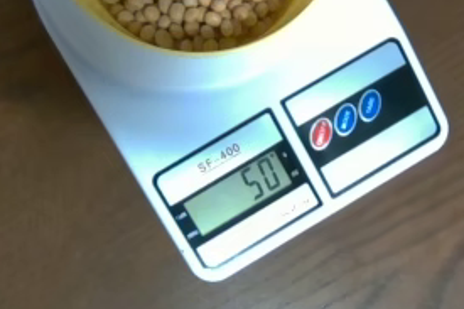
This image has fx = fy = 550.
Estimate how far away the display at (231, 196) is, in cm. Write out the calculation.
True span ≈ 5.1 cm
Endpoints: (193, 219), (282, 167)
Apparent span = √((282 - 193)² + (219 - 167)²) = 103 px
Distance = focal length · true span / apparent span = 550 · 5.1 / 103 = 27.2 cm
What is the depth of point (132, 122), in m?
0.26
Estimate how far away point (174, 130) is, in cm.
26.2
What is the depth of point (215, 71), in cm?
21.9
